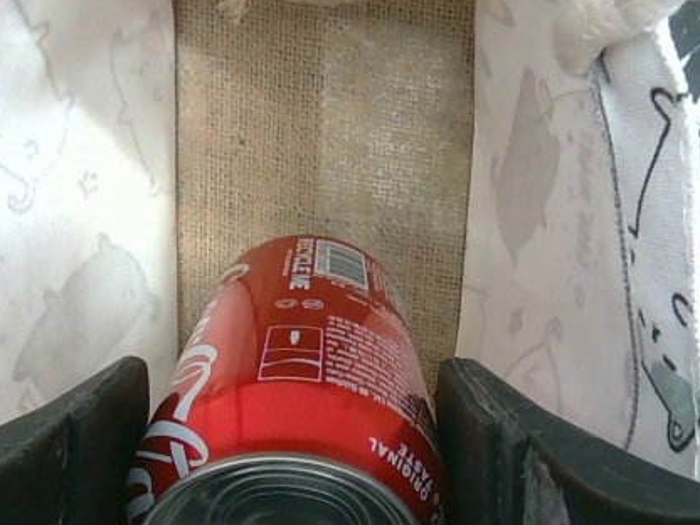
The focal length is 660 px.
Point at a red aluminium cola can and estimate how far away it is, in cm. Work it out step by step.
Pixel: (285, 487)
Opposite edges: (128, 481), (434, 448)
Size in pixels = √((434 - 128)² + (481 - 448)²) = 308 px
Physical size ≈ 5.6 cm
Distance from the camera = focal length · physical size / size in pixels = 660 · 5.6 / 308 = 12.0 cm
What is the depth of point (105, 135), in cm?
22.9
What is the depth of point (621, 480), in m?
0.079
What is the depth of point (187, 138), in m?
0.263
